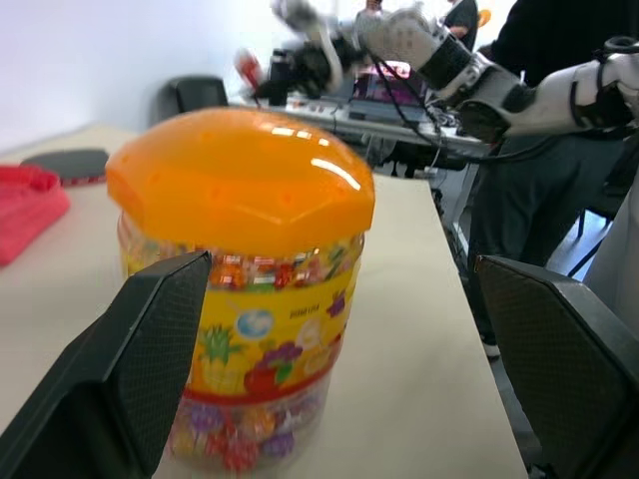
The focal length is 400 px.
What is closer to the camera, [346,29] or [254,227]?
[254,227]

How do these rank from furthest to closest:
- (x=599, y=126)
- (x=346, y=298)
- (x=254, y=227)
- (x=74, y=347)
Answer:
1. (x=599, y=126)
2. (x=346, y=298)
3. (x=254, y=227)
4. (x=74, y=347)

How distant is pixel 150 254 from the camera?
0.154m

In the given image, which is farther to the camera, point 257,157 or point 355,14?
point 355,14

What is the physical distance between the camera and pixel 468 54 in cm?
40.9

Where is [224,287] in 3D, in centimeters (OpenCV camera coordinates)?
(-3.5, 1.7, 14.5)

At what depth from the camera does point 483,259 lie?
0.105 metres

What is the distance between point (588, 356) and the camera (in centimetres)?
6.3

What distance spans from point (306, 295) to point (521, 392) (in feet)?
0.304

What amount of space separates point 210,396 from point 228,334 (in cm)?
3.9

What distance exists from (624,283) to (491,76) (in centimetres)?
23.6

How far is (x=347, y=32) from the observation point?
1.416ft

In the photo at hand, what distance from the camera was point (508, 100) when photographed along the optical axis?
0.402 m

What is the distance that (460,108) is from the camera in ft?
1.409

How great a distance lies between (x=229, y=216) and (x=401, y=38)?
360mm

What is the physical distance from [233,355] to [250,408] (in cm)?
4.0

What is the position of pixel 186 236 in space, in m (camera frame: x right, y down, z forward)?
(-0.046, -0.002, 0.138)

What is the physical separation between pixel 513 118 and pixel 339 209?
339mm

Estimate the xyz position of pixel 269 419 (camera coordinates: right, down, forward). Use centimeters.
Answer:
(-2.5, 9.1, 19.9)

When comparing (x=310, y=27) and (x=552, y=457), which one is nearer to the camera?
(x=552, y=457)

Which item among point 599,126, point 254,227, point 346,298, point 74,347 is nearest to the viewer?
point 74,347

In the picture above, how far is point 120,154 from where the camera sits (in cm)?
16.4

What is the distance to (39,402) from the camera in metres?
0.054
